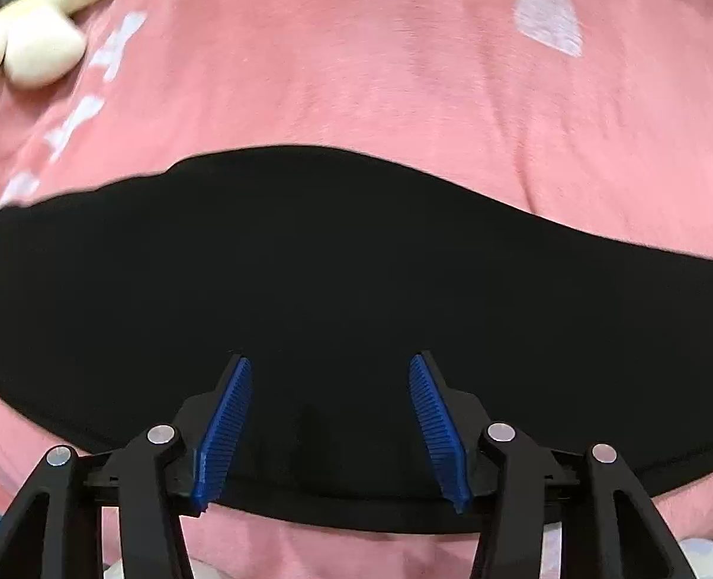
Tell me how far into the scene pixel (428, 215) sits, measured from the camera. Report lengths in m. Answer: Roughly 0.242 m from the viewpoint.
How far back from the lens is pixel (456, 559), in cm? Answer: Roughly 14.2 cm.
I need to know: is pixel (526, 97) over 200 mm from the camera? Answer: yep
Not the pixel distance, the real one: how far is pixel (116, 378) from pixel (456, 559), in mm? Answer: Close to 208 mm.
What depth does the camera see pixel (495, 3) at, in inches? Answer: Approximately 13.9 in.
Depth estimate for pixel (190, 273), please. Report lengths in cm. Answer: The camera is 20.5 cm from pixel (190, 273).
